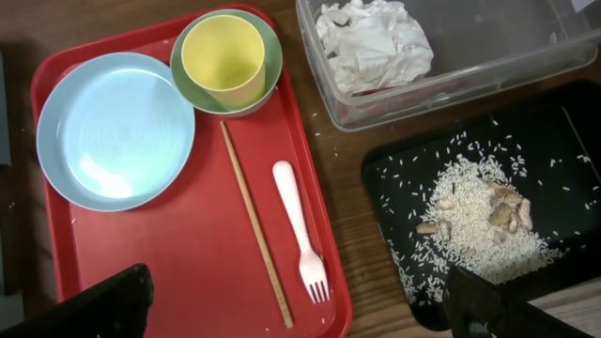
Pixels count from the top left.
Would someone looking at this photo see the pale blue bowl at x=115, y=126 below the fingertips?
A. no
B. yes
A

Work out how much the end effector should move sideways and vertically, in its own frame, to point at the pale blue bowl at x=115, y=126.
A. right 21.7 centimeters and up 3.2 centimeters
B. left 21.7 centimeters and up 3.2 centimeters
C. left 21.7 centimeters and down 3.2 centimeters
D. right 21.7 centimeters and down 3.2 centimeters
C

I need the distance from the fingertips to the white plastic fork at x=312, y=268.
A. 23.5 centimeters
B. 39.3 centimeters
A

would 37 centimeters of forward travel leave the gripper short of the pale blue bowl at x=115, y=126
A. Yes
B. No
B

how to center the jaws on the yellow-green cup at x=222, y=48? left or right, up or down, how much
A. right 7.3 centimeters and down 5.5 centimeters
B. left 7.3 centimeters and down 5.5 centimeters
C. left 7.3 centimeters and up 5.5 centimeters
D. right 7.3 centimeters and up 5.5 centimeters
C

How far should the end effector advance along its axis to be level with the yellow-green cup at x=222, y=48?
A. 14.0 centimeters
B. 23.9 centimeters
B

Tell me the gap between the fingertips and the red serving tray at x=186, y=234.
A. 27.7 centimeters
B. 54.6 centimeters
A

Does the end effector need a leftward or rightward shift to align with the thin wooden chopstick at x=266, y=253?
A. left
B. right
A

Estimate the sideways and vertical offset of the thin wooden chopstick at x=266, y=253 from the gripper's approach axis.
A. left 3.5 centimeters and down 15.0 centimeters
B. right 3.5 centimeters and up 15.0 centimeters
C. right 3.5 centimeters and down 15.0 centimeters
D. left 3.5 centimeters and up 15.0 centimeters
A

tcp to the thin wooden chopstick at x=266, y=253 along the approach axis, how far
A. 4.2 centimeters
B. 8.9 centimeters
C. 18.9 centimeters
C

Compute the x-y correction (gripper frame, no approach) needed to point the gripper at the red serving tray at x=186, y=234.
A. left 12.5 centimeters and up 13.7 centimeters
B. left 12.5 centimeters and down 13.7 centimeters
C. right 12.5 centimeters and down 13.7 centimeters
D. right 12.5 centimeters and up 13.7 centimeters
B

